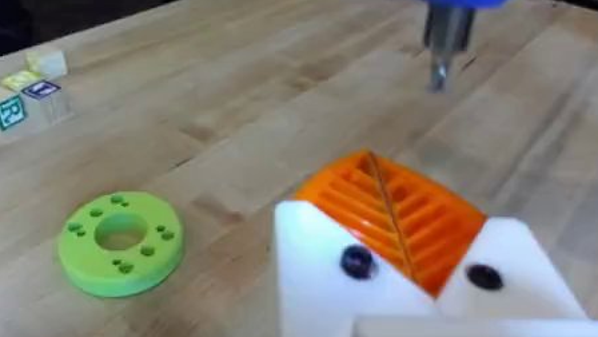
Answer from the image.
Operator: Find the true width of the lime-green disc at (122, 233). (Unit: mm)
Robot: 90
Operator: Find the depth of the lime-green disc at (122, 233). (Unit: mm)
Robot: 379
